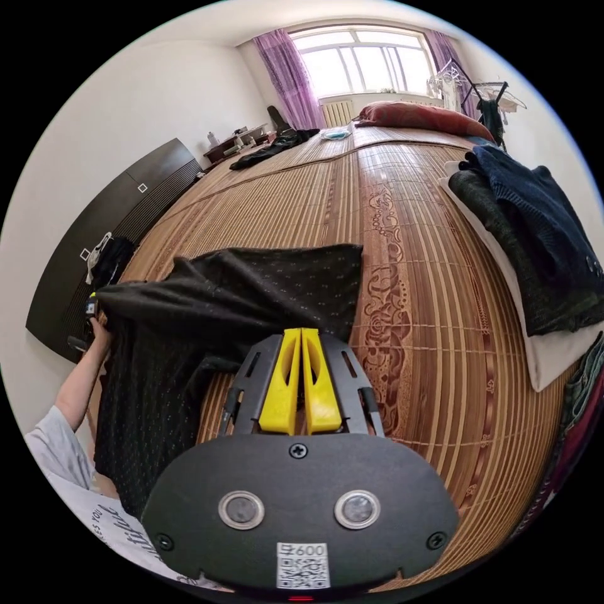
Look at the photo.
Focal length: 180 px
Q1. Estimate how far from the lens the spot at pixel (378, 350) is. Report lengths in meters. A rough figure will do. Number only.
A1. 0.16

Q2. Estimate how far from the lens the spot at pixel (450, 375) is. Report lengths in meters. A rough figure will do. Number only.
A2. 0.12

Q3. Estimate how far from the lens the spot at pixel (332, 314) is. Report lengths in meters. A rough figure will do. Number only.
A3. 0.18

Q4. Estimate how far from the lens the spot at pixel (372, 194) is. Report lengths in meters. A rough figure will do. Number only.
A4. 0.27

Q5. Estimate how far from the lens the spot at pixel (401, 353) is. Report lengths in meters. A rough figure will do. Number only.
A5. 0.15

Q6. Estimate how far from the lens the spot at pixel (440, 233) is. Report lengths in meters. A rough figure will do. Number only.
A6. 0.18

